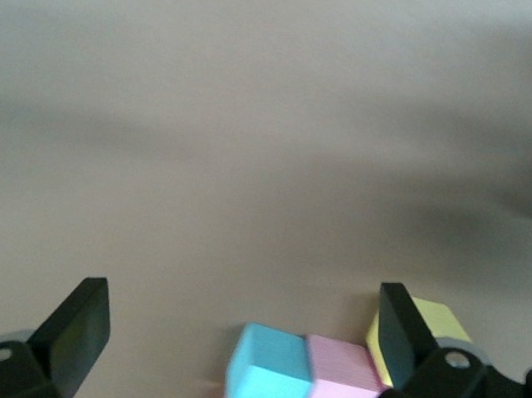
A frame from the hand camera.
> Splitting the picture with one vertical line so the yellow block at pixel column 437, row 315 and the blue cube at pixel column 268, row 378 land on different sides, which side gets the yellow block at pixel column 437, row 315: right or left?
Right.
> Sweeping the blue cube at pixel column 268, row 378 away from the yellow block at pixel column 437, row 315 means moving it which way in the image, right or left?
Left.
